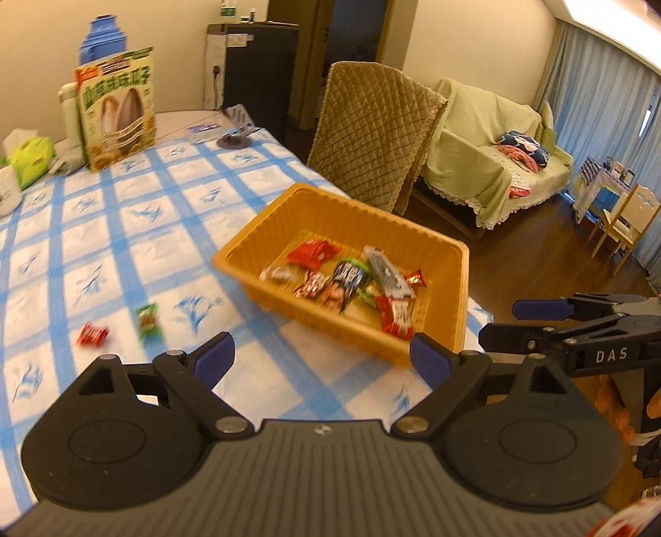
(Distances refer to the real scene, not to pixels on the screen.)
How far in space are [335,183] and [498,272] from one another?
129.5 centimetres

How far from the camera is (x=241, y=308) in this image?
35.0 cm

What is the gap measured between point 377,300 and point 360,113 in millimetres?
771

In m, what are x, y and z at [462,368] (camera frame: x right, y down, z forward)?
(0.042, 0.032, 0.082)

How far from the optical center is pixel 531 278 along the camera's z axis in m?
1.763

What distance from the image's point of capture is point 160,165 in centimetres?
56.8

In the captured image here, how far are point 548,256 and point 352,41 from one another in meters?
2.826

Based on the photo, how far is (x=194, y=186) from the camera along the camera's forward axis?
0.524m

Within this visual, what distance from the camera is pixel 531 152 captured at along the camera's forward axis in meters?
2.130

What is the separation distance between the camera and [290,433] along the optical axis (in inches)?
2.24

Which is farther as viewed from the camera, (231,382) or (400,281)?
(400,281)

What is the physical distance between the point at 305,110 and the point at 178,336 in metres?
2.947

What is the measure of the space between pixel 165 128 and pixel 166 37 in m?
0.615

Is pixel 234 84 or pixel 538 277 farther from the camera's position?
pixel 538 277

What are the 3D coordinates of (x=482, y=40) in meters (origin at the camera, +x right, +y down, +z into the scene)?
(1.359, -1.880, 1.854)

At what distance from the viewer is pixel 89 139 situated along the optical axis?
18.17 inches

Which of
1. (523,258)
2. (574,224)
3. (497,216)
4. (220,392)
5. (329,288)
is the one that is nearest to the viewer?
(220,392)

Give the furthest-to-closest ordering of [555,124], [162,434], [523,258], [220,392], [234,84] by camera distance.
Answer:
[555,124]
[523,258]
[234,84]
[220,392]
[162,434]

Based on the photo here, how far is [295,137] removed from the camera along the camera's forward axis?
273.1 cm

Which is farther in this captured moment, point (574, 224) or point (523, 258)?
point (574, 224)

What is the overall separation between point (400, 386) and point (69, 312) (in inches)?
16.19

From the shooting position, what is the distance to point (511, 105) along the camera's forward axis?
2.353 meters

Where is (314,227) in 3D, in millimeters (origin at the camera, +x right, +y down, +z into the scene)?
(-13, -51, 467)
